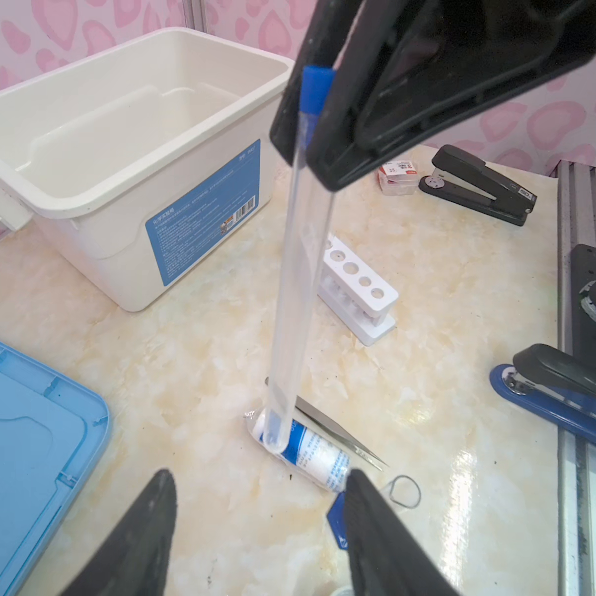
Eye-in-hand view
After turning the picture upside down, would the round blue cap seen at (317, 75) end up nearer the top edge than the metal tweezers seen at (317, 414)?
no

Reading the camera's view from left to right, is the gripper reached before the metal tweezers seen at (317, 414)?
yes

